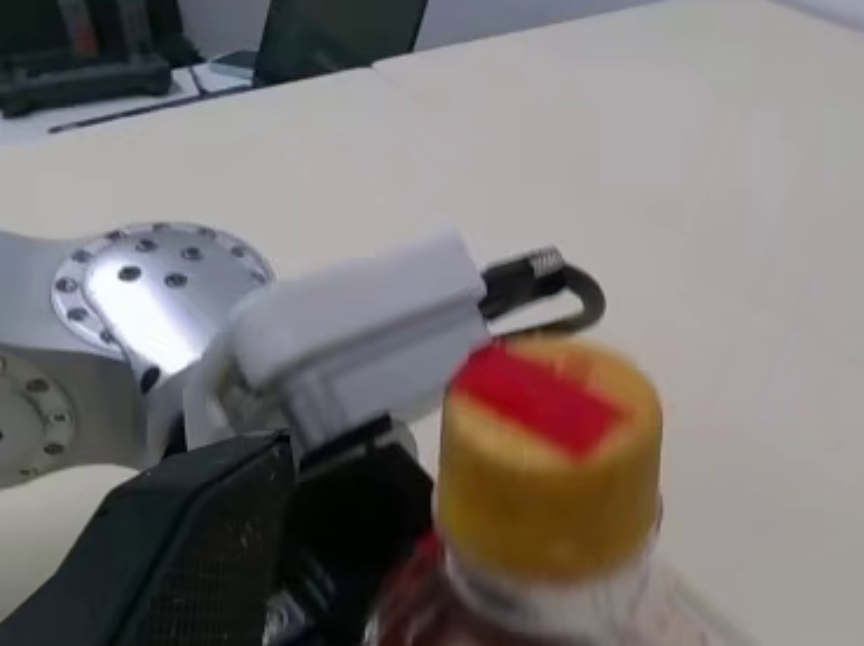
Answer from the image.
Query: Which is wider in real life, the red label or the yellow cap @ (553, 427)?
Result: the yellow cap
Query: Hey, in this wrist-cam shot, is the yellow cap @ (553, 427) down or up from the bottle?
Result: up
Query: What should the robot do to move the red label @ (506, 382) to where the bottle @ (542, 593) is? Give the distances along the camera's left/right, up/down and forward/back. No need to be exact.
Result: right by 5 mm; down by 28 mm; forward by 3 mm
